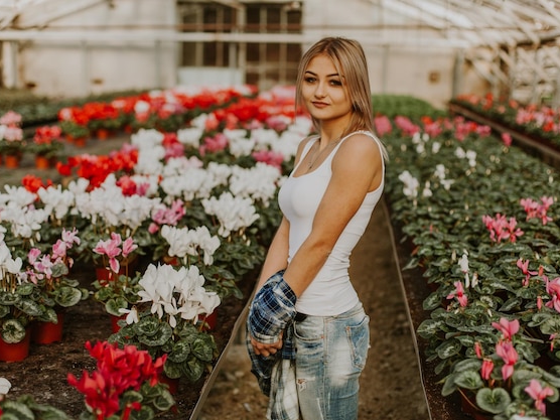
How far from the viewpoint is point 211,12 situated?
67.8ft

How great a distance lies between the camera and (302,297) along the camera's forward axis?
1.96 meters

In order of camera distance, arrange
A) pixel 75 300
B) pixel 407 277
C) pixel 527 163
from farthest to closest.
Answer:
pixel 527 163
pixel 407 277
pixel 75 300

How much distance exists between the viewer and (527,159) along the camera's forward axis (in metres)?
6.21

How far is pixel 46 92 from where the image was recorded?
68.6 ft

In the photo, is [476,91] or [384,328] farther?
[476,91]

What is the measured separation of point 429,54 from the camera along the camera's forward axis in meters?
19.8

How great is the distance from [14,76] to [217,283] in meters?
19.7

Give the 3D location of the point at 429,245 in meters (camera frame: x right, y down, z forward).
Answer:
(0.75, 0.18, 3.40)

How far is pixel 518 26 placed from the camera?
40.1ft

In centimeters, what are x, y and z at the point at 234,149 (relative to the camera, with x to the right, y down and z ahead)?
(-39, -51, 568)

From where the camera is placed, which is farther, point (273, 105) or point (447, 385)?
point (273, 105)

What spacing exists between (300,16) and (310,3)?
1.62 feet

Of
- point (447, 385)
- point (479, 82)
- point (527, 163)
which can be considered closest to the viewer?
point (447, 385)

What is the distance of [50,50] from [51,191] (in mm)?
18742

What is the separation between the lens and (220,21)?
20.6 metres

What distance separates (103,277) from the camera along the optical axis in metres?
3.25

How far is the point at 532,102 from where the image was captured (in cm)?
1313

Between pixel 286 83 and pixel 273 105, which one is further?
pixel 286 83

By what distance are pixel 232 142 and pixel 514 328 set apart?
424 cm

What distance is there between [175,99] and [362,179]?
8.64m

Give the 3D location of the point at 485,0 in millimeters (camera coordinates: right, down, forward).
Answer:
(3795, -3861, 12468)

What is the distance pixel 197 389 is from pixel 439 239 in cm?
167
